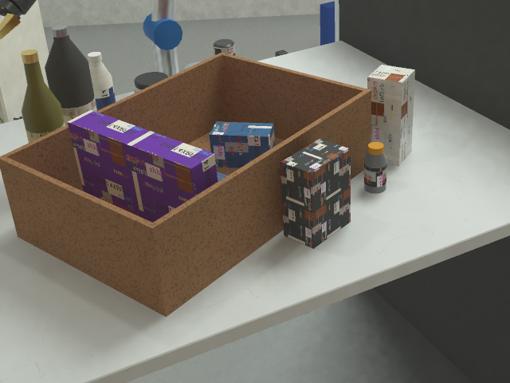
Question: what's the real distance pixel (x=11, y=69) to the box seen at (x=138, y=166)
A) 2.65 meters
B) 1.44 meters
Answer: B) 1.44 meters

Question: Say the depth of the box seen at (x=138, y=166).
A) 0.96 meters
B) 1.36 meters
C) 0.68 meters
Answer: B) 1.36 meters

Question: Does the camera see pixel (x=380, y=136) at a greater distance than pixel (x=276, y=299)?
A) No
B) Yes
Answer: B) Yes

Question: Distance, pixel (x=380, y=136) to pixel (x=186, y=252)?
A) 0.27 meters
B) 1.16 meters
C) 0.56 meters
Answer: C) 0.56 meters

